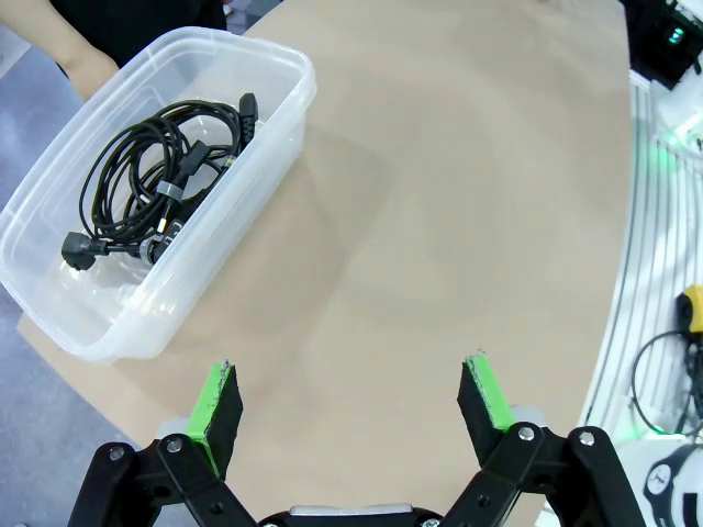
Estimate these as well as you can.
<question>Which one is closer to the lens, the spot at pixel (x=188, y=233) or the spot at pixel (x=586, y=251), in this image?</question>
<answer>When the spot at pixel (x=188, y=233) and the spot at pixel (x=586, y=251) are compared by distance to the camera, the closer is the spot at pixel (x=188, y=233).</answer>
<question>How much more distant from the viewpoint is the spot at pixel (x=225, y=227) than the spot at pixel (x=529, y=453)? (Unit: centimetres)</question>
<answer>Along the viewing axis, the spot at pixel (x=225, y=227) lies beyond the spot at pixel (x=529, y=453) by 25.7 cm.</answer>
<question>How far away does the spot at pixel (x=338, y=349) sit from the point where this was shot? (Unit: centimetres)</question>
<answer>The camera's distance to the spot at pixel (x=338, y=349) comes out to 35.6 cm.</answer>
